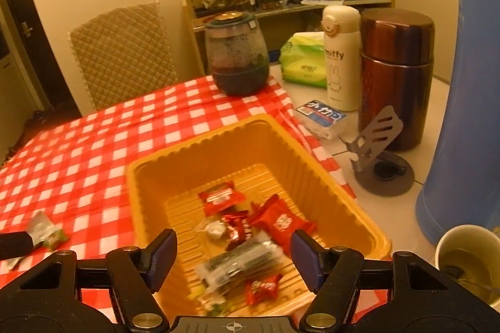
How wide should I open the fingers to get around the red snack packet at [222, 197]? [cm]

About 4.2 cm

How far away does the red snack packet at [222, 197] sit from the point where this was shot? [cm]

About 35.0 cm

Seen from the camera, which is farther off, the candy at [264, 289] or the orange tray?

The orange tray

